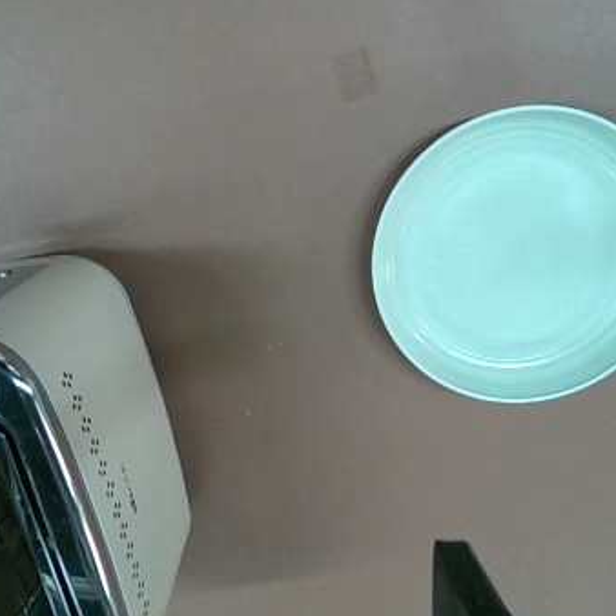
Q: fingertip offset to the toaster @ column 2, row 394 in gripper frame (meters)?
left: 0.116 m, up: 0.000 m, forward: 0.164 m
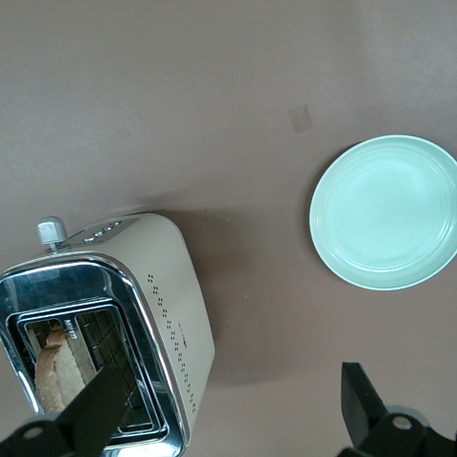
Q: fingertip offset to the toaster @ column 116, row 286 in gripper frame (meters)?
left: 0.116 m, up: 0.000 m, forward: 0.164 m
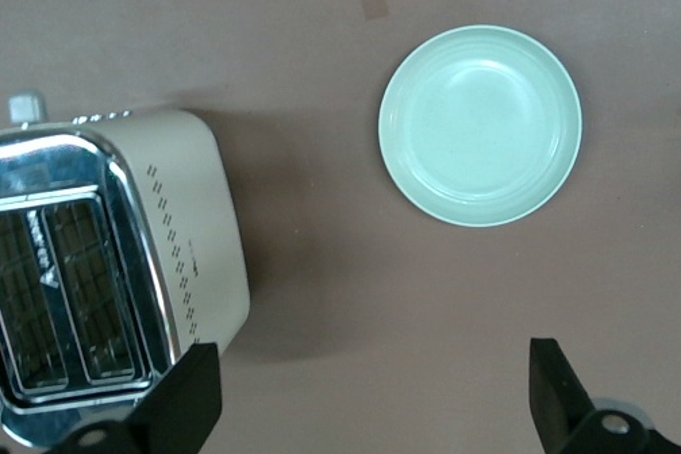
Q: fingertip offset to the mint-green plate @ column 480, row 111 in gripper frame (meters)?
right: 0.080 m, up: 0.073 m, forward: 0.374 m
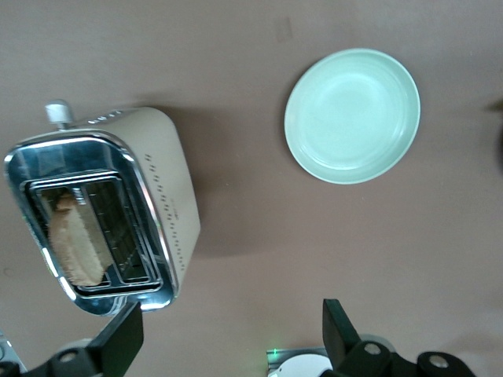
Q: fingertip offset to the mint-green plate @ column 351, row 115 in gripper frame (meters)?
right: 0.160 m, up: 0.152 m, forward: 0.317 m
